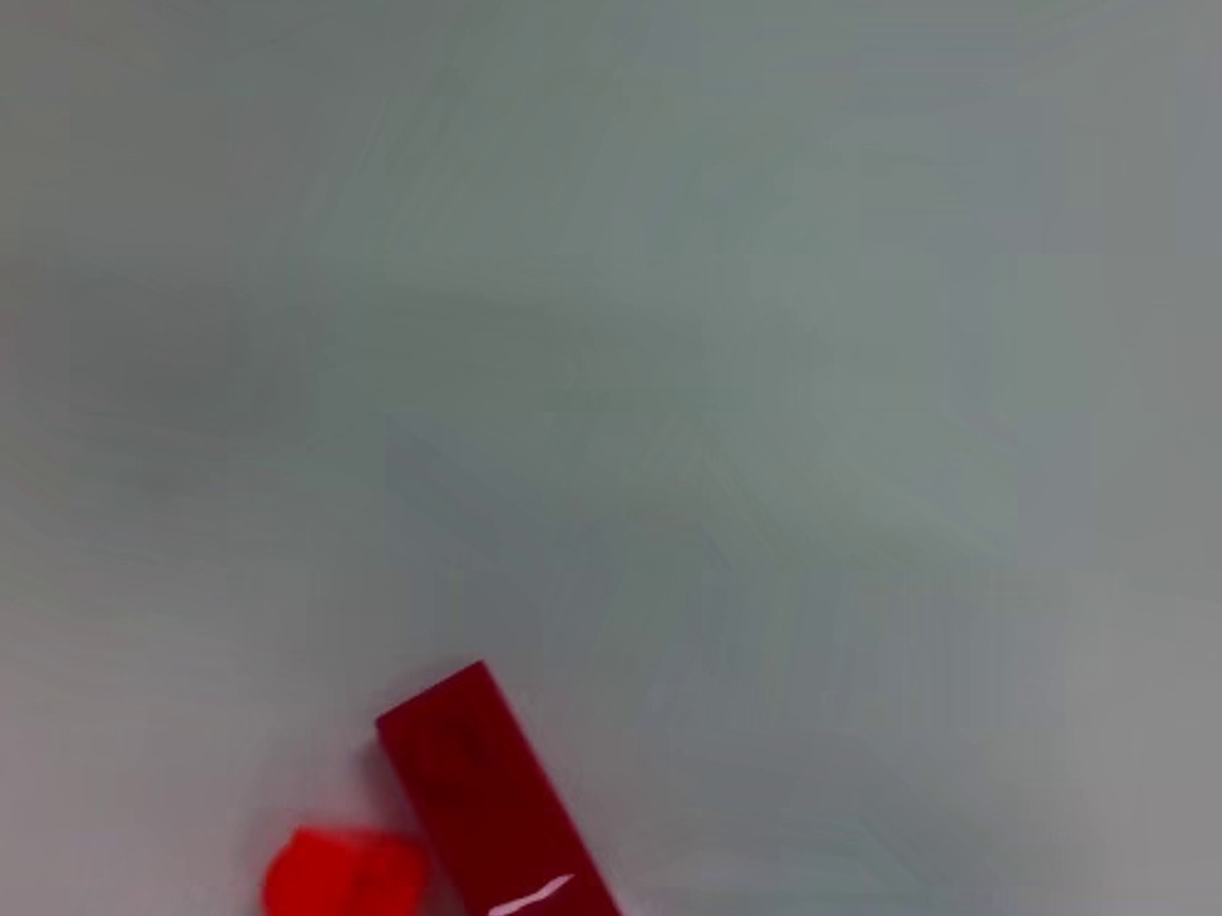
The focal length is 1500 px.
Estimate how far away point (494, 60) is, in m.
0.198
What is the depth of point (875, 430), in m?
0.196
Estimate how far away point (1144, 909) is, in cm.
19.1
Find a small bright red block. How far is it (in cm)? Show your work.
Location: (341, 899)
Edges: (260, 896), (423, 896)
Apparent size = 423 - 260 = 163 px
True size ≈ 1.9 cm
Depth = focal length × true size / apparent size = 1500 × 1.9 / 163 = 17.5 cm
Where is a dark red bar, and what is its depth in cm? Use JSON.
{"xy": [499, 820], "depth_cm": 17.7}
